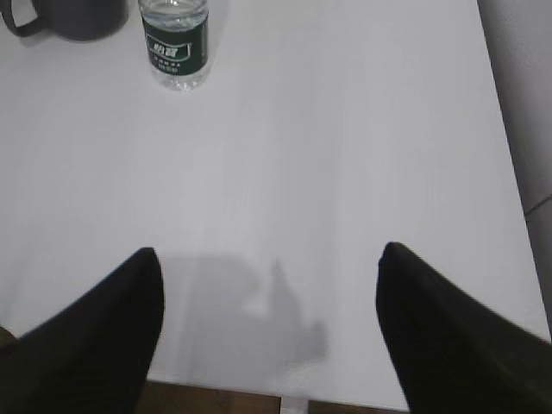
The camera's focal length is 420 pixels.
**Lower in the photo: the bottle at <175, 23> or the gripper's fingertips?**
In the photo, the gripper's fingertips appear lower than the bottle at <175, 23>.

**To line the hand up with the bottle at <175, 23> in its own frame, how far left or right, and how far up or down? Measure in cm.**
It's 7.3 cm left and 5.5 cm up.

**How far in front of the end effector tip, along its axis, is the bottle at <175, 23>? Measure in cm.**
26.6 cm more.

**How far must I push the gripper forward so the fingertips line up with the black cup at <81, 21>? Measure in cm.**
Close to 33.3 cm.

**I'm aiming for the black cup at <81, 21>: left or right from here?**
Left.

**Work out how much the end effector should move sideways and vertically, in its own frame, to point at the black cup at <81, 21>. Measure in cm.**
It's 17.3 cm left and 5.3 cm up.

